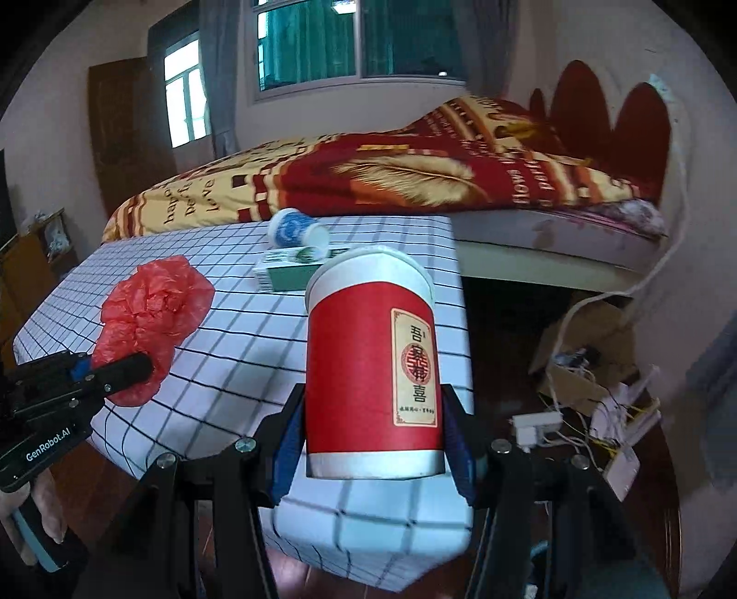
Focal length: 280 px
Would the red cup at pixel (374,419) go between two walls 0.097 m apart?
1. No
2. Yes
2
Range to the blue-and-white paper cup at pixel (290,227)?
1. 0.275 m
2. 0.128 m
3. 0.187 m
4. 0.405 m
4
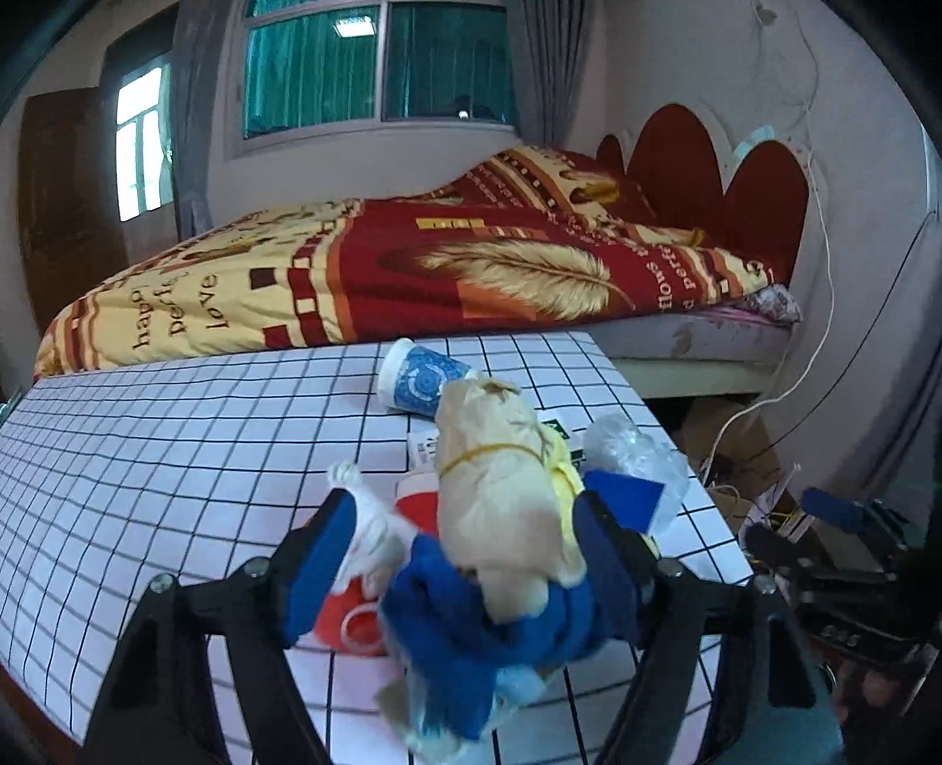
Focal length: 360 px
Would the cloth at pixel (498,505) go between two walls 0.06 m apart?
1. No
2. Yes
2
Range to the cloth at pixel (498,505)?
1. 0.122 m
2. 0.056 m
1
